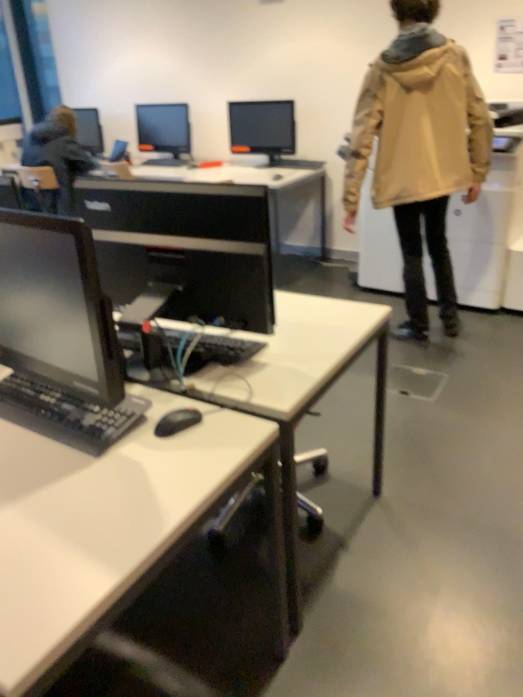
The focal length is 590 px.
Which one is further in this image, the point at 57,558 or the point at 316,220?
the point at 316,220

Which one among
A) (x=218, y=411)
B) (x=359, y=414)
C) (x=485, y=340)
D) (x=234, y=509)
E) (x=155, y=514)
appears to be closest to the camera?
(x=155, y=514)

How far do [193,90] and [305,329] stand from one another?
12.2ft

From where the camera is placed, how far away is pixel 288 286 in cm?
432

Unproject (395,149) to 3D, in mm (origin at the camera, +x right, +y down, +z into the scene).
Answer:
(634, -900, 2764)

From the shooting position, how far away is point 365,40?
160 inches

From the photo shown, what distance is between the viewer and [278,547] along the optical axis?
1.44 meters

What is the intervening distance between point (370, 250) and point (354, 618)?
265 centimetres

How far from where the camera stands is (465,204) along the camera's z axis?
3418 millimetres

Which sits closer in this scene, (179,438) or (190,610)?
(179,438)

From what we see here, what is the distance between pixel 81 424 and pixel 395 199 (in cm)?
206

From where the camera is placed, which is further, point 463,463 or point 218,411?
point 463,463

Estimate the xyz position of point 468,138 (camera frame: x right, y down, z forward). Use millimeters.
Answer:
(1014, -984, 2859)

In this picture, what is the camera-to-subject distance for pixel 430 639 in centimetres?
159

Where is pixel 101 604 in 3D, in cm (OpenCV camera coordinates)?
(-24, 40, 89)

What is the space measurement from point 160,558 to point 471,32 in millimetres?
3931

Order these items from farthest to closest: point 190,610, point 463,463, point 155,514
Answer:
1. point 463,463
2. point 190,610
3. point 155,514

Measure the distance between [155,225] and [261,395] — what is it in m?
0.54

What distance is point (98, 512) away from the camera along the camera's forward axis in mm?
1049

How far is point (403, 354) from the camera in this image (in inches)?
122

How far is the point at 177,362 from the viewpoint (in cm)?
152

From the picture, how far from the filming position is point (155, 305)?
5.03 ft

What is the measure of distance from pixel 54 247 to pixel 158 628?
1.13 meters
